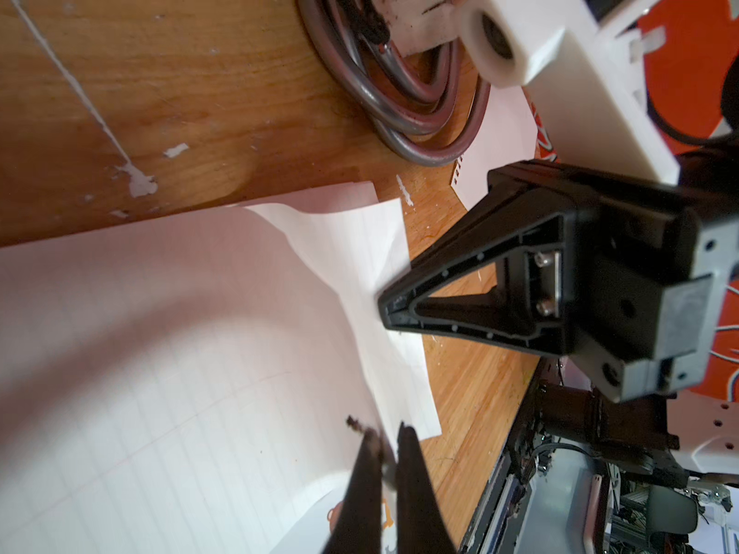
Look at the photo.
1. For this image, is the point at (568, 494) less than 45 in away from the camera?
yes
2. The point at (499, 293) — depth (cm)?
15.6 cm
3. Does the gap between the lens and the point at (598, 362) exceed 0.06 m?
yes
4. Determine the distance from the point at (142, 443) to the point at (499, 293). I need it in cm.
16.5 cm
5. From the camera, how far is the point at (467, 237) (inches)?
5.1 in
